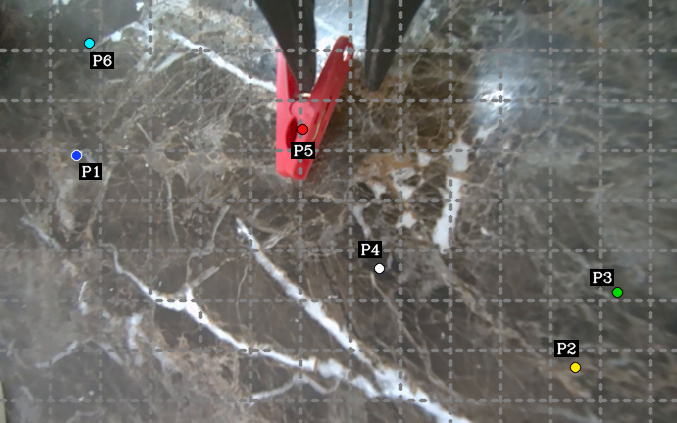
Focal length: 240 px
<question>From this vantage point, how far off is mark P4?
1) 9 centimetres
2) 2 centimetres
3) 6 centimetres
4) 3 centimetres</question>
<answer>1</answer>
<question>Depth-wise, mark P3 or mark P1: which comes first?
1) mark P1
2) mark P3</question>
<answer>2</answer>
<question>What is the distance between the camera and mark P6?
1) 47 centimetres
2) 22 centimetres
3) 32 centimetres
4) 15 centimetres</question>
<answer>4</answer>
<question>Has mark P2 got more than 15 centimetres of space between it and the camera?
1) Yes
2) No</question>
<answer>2</answer>
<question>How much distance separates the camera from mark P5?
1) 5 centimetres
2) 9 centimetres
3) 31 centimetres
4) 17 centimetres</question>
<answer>2</answer>
